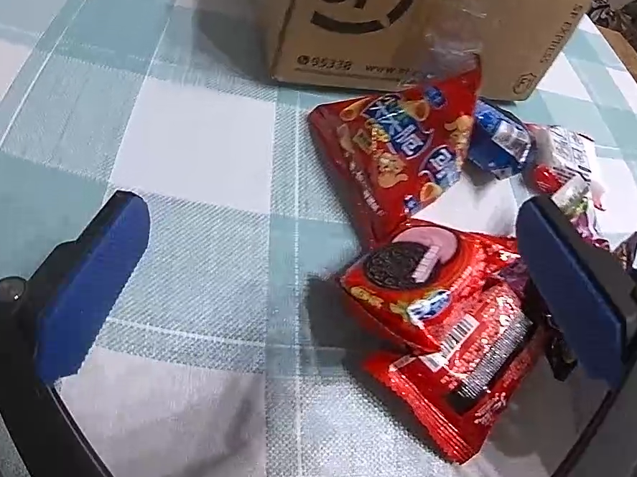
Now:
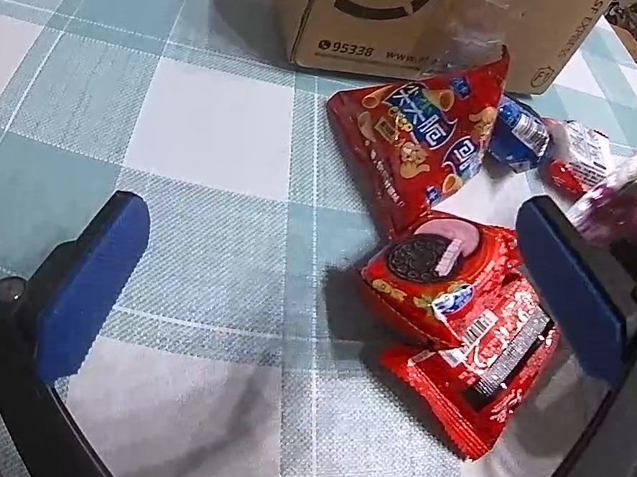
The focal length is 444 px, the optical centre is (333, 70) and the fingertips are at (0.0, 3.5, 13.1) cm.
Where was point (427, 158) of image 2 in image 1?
[405, 167]
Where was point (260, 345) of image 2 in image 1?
[244, 352]
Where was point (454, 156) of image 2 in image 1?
[431, 165]
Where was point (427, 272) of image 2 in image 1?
[404, 279]
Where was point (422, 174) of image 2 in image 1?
[400, 183]
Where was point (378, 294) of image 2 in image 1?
[356, 301]
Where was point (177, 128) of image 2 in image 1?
[162, 145]
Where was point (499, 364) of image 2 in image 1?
[481, 368]
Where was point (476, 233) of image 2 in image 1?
[453, 239]
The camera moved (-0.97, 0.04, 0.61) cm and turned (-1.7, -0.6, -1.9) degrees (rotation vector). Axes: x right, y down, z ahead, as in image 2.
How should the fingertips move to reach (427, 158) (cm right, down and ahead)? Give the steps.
Match in image 1: (405, 167)
Lens distortion: small
With the camera's turn undone = (405, 167) rotated by (1.7, 0.6, 1.9) degrees = (406, 156)
Parallax in x = 406 - 427 = -21 px
Pixels from centre = 406 - 333 = 73 px
Depth = (focal length × move right - pixels from centre × move ahead) / parallax = (444 × (-0.97) - 73 × 0.61) / (-21) = (-430.68 - 44.53) / (-21) = -475.21 / (-21) = 22.6 cm
Right of the camera ≈ 5.0 cm
Down from the camera ≈ 4.6 cm
From the fingertips = (right, down, depth) - fingertips = (5.0, 4.6, 22.6) - (0.0, 3.5, 13.1) = (5.0, 1.1, 9.5) cm
Would the fingertips close on that exact spot? no
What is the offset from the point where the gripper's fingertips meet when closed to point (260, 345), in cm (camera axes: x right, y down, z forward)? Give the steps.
Match in image 1: (244, 352)
Lens distortion: too large to triangulate
Depth by eye ≈ 15.7 cm
Right of the camera ≈ -3.0 cm
Down from the camera ≈ 11.5 cm
From the fingertips = (right, down, depth) - fingertips = (-3.0, 11.5, 15.7) - (0.0, 3.5, 13.1) = (-3.0, 8.0, 2.6) cm
Would the fingertips close on that exact spot? no
